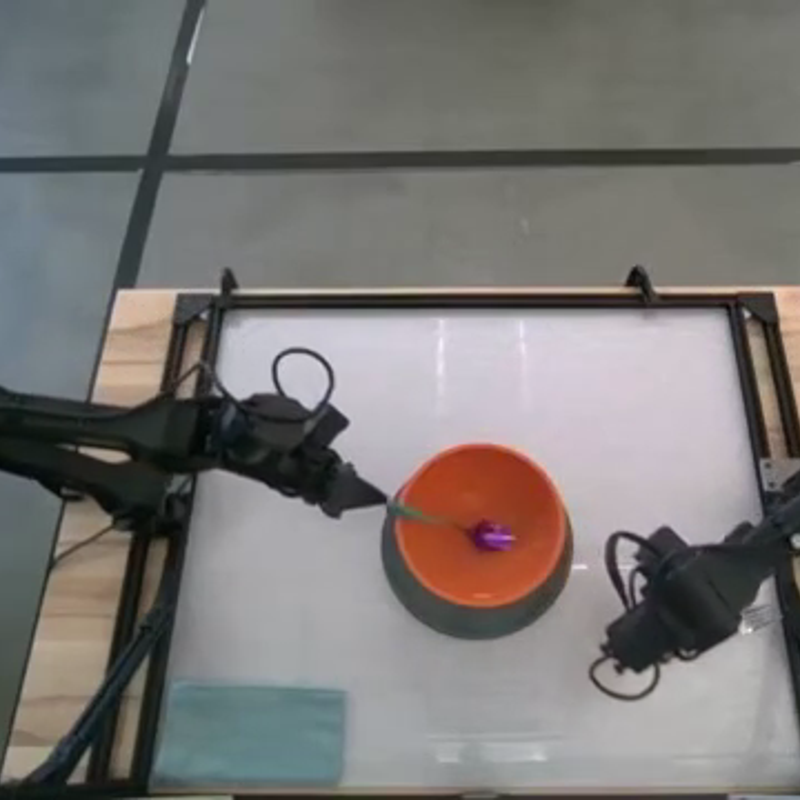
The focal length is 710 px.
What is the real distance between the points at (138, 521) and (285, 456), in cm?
26.1
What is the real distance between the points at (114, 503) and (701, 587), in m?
0.699
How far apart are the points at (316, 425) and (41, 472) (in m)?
0.320
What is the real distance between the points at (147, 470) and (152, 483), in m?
0.018
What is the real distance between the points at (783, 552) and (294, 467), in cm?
51.0
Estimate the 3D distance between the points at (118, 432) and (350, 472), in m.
0.240
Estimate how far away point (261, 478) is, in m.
0.802
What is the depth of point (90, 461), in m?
0.865
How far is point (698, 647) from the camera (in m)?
0.656
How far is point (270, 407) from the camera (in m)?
0.732
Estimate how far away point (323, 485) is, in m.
0.786
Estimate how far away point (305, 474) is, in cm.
81.3
